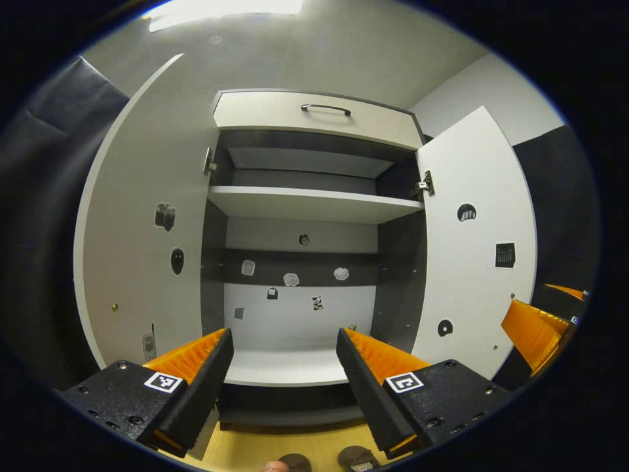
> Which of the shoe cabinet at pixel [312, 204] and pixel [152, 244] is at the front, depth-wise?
pixel [152, 244]
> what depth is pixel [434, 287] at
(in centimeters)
37.0 centimeters
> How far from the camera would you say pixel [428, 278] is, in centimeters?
39.2 centimeters
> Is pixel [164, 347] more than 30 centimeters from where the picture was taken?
no
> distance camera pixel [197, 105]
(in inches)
8.8 inches
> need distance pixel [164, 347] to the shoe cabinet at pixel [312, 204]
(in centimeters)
40.1 centimeters
